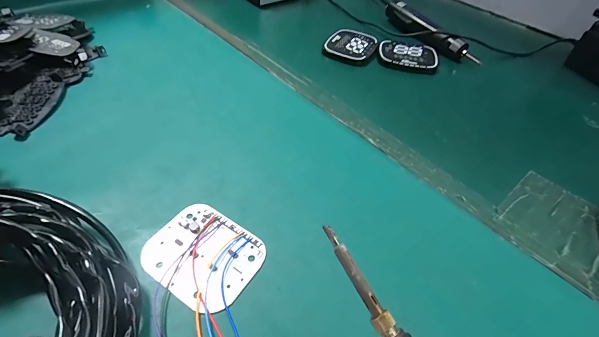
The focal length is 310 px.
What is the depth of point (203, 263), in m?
0.291
